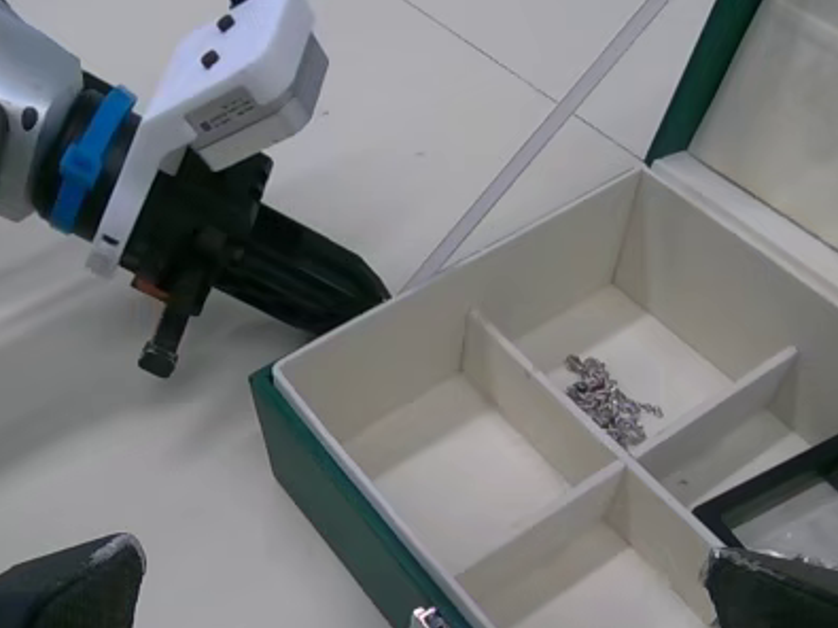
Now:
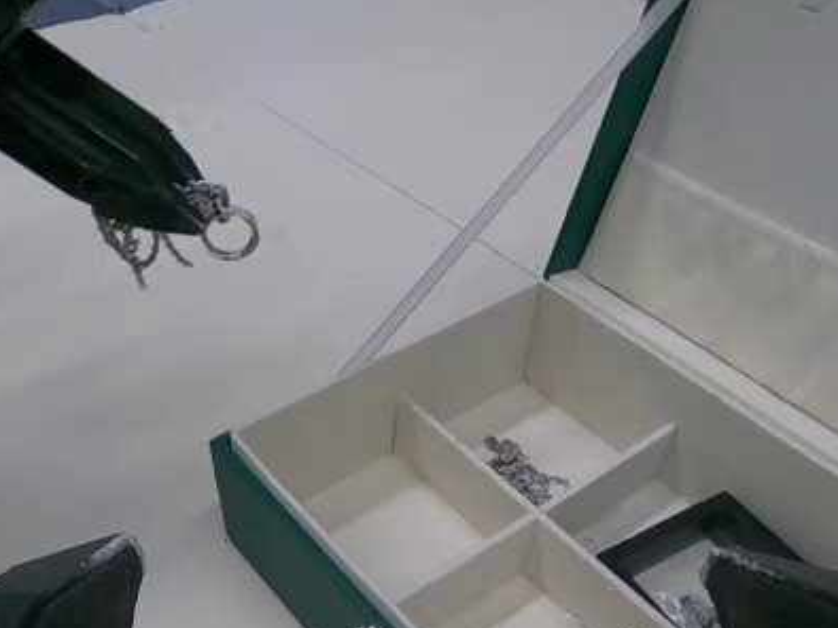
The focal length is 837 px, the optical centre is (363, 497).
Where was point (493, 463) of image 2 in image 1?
[575, 390]
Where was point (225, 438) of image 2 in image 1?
[267, 372]
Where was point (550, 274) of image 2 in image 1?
[653, 159]
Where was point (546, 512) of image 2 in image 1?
[636, 458]
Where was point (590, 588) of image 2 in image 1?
[683, 547]
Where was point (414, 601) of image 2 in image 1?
[478, 569]
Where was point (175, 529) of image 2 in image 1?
[215, 461]
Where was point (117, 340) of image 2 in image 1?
hidden
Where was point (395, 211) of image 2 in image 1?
[469, 72]
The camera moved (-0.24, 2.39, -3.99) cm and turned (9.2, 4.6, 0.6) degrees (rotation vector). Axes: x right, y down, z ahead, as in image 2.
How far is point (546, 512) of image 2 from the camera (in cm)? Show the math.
Match in image 1: (636, 458)
Lens distortion: small
Without the rotation = (636, 458) rotated by (-9.2, -4.6, -0.6) degrees = (565, 590)
Parallax in y = 590 − 512 = 78 px
Pixels from centre = 590 − 497 = 93 px
Depth = (focal length × move down − pixels from centre × move ahead) ÷ parallax = (837 × 2.39 − 93 × (-3.99)) ÷ 78 = (2000.43 − (-371.07)) ÷ 78 = 2371.5 ÷ 78 = 30.4 cm
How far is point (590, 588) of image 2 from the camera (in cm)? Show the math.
Match in image 1: (683, 547)
Lens distortion: small
Without the rotation = (683, 547) rotated by (-9.2, -4.6, -0.6) degrees = (615, 678)
Parallax in y = 678 − 588 = 90 px
Pixels from centre = 678 − 497 = 181 px
Depth = (focal length × move down − pixels from centre × move ahead) ÷ parallax = (837 × 2.39 − 181 × (-3.99)) ÷ 90 = (2000.43 − (-722.19)) ÷ 90 = 2722.62 ÷ 90 = 30.3 cm
